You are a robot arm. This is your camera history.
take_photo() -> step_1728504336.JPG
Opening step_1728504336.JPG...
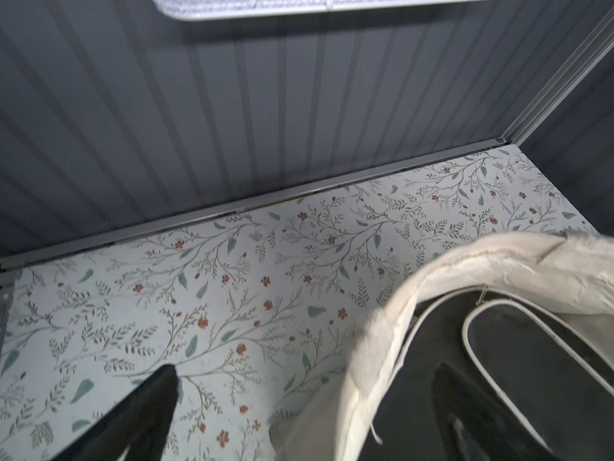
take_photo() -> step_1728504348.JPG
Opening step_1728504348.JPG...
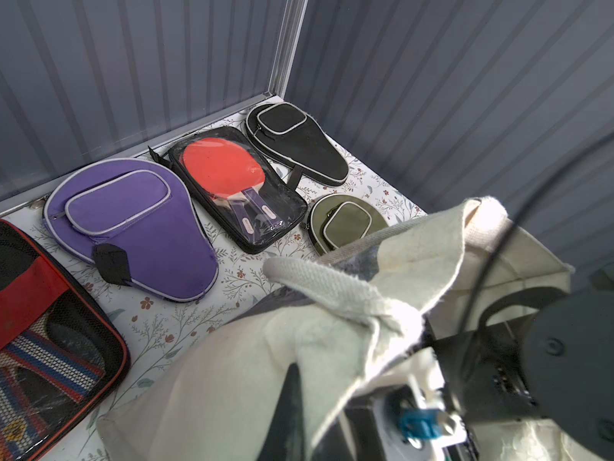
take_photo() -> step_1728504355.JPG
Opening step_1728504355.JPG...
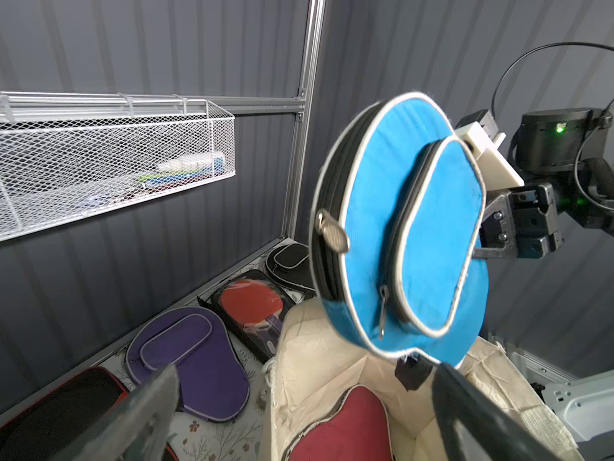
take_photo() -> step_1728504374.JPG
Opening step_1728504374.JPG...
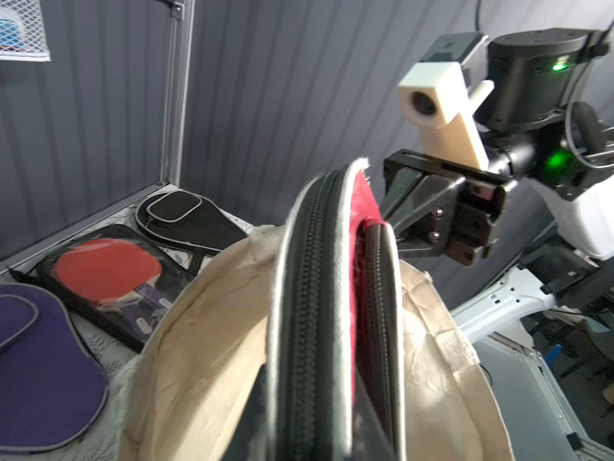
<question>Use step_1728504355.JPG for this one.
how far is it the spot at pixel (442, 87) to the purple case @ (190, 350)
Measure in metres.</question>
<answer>Straight line: 0.801 meters.</answer>
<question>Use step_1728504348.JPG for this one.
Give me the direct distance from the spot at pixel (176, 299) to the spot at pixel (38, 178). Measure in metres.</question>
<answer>I get 0.302 meters.</answer>
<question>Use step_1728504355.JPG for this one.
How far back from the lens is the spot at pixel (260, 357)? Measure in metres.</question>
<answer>Close to 0.570 meters.</answer>
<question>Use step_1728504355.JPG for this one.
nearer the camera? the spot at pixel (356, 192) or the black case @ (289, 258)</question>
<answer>The nearer one is the spot at pixel (356, 192).</answer>
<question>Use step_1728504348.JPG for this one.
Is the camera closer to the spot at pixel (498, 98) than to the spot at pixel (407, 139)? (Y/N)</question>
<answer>Y</answer>
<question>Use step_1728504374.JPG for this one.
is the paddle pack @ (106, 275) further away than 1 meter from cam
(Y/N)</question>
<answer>N</answer>
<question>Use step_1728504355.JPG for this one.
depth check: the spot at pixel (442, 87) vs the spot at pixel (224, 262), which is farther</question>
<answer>The spot at pixel (224, 262) is further.</answer>
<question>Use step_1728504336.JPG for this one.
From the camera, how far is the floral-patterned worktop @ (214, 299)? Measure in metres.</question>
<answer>About 0.434 meters from the camera.</answer>
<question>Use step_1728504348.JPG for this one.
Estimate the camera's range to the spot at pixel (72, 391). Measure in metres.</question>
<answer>I'd say 0.281 meters.</answer>
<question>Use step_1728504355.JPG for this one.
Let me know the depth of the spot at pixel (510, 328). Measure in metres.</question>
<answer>About 0.726 meters.</answer>
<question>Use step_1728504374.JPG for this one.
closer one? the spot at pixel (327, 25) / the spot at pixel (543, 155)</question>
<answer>The spot at pixel (543, 155) is closer.</answer>
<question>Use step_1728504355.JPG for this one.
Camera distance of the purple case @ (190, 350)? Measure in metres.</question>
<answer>That's 0.547 meters.</answer>
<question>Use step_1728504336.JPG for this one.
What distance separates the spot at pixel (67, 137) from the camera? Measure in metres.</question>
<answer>That's 0.336 meters.</answer>
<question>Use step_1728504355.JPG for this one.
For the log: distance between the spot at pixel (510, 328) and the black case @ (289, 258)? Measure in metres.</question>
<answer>Straight line: 0.651 meters.</answer>
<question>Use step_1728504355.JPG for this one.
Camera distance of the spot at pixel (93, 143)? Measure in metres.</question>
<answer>Depth: 0.341 meters.</answer>
